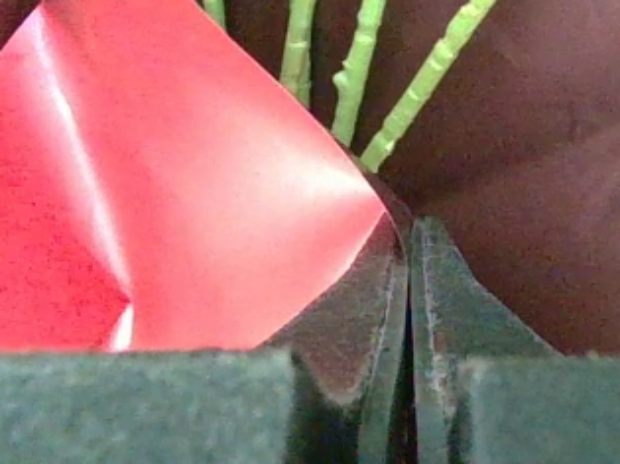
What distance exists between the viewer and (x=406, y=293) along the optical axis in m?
0.105

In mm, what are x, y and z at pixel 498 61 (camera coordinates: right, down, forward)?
(38, -34, 151)

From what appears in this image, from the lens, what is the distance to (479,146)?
0.162 metres

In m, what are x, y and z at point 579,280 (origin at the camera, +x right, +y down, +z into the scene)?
(0.056, 0.010, 0.158)

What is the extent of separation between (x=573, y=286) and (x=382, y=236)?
5.3 centimetres

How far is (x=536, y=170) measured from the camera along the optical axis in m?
0.154

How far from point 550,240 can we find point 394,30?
5.6 cm

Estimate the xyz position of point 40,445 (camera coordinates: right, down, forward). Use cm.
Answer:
(-1.1, 0.9, 3.5)

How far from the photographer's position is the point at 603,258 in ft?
0.499

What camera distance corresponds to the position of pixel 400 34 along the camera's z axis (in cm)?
16.5

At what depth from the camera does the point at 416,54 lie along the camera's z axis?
164 mm

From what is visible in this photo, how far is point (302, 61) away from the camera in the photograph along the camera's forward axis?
18.2 centimetres

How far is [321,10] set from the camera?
0.177 m

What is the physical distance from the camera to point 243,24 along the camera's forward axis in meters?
0.195
